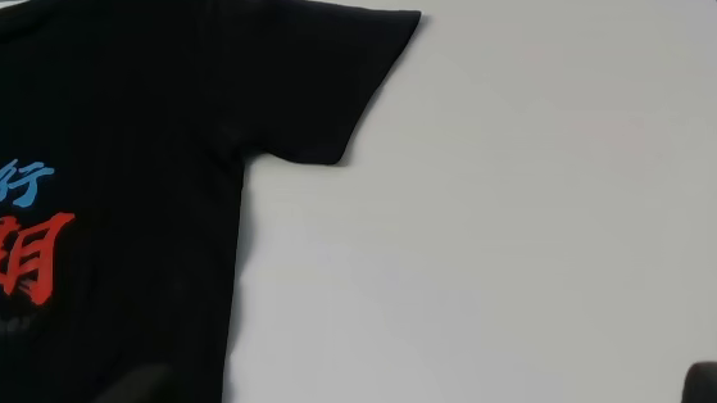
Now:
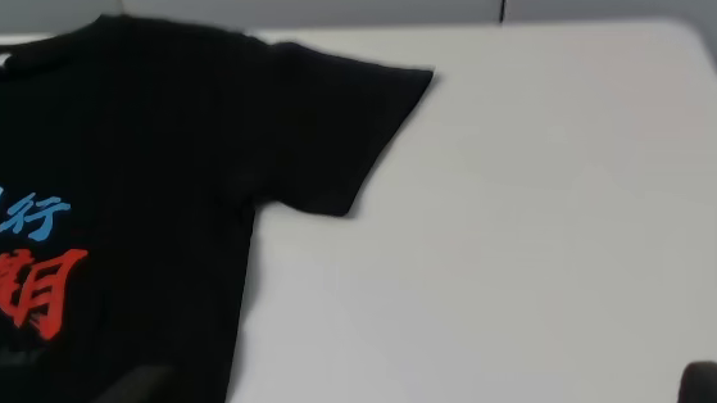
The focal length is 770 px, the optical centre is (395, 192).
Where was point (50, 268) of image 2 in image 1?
[37, 234]
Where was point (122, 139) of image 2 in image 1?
[103, 100]
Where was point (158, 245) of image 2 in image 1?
[147, 205]
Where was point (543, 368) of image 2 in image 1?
[547, 305]
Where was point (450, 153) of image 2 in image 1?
[442, 95]
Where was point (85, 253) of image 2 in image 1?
[72, 216]
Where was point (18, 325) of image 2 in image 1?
[8, 292]
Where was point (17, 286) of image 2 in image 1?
[4, 254]
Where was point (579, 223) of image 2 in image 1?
[577, 158]
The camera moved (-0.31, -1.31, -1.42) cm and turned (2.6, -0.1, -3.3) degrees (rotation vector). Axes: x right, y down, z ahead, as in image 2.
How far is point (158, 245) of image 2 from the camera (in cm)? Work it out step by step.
Match in image 1: (147, 205)
Lens distortion: small
Without the rotation = (147, 205) rotated by (-2.6, 0.1, 3.3) degrees = (147, 226)
Disparity in y = 226 - 245 = -19 px
Pixels from centre = 226 - 192 = 34 px
Depth = (focal length * move down - pixels from centre * move ahead) / disparity = (770 * (-1.31) - 34 * (-1.42)) / (-19) = (-1008.7 - (-48.28)) / (-19) = -960.42 / (-19) = 50.5 cm
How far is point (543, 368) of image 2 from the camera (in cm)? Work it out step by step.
Match in image 1: (547, 305)
Lens distortion: small
Without the rotation = (547, 305) rotated by (-2.6, 0.1, 3.3) degrees = (542, 350)
Disparity in y = 350 - 368 = -18 px
Pixels from centre = 350 - 192 = 158 px
Depth = (focal length * move down - pixels from centre * move ahead) / disparity = (770 * (-1.31) - 158 * (-1.42)) / (-18) = (-1008.7 - (-224.36)) / (-18) = -784.34 / (-18) = 43.6 cm
